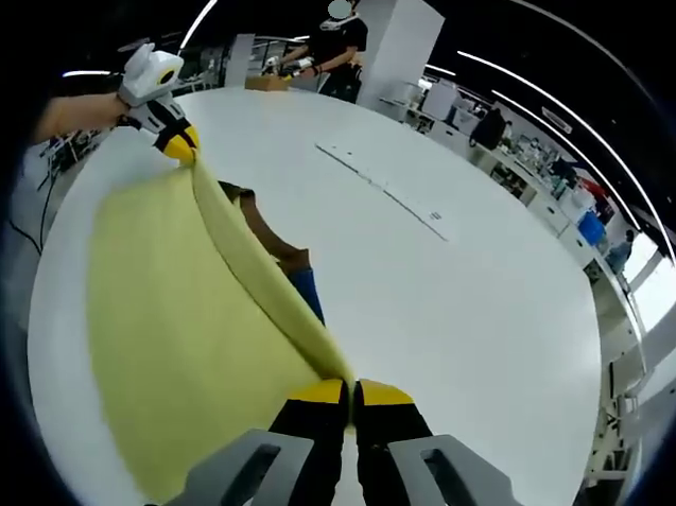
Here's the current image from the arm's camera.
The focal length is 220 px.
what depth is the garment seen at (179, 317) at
The camera is 4 inches from the garment seen at (179, 317).
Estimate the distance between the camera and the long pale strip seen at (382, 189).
About 12 inches.
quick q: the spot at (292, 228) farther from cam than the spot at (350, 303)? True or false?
true
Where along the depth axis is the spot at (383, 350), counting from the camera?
Close to 6 inches.
